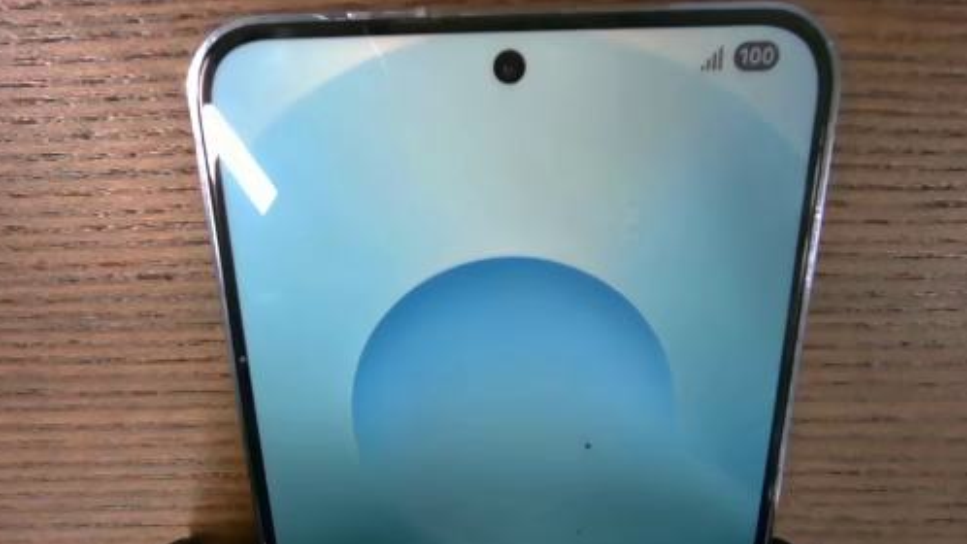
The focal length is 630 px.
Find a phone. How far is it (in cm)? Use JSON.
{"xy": [515, 189], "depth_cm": 7.1}
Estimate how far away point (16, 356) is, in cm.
8.7
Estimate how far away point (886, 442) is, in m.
0.09
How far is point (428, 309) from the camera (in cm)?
7.5
